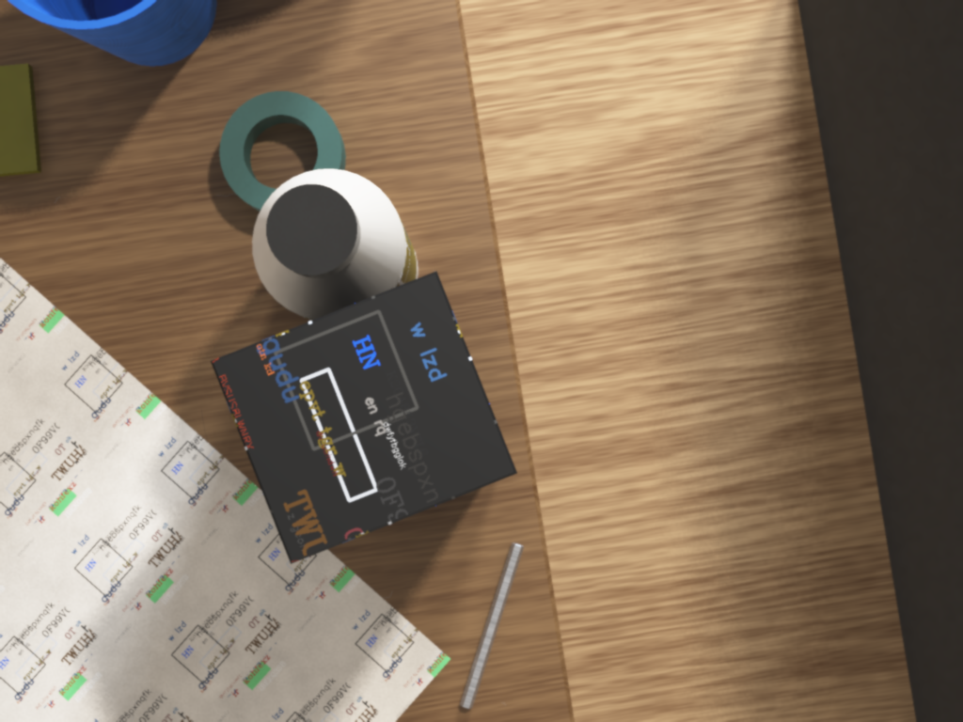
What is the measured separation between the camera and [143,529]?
639 millimetres

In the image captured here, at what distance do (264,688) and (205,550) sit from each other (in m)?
0.066

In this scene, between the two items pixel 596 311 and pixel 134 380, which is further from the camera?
pixel 596 311

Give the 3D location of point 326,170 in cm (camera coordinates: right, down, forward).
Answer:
(-5.6, -6.9, 52.5)

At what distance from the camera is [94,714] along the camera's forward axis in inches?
25.11

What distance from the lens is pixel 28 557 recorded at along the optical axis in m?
0.639

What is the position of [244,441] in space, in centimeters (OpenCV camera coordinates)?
(-7.2, 2.5, 44.4)

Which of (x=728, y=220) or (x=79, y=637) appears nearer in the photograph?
(x=79, y=637)

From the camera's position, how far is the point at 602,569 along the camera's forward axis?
4.673 feet

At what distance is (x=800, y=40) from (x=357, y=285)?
103.4 centimetres

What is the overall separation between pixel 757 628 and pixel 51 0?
103.2 cm

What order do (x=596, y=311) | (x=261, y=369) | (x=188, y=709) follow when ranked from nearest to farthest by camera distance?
1. (x=261, y=369)
2. (x=188, y=709)
3. (x=596, y=311)

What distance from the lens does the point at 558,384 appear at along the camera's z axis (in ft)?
4.685

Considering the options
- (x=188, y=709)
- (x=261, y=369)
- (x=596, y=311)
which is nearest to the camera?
(x=261, y=369)

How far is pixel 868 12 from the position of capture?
121.4 centimetres

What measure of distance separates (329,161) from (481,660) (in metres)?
0.226

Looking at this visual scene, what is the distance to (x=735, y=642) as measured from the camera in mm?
1423

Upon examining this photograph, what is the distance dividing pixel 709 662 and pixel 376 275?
1.000m

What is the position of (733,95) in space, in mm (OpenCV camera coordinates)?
(248, -262, 1434)

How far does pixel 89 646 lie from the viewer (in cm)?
63.8

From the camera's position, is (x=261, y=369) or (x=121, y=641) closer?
(x=261, y=369)

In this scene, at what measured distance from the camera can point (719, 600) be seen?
4.671ft

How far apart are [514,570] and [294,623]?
100 mm
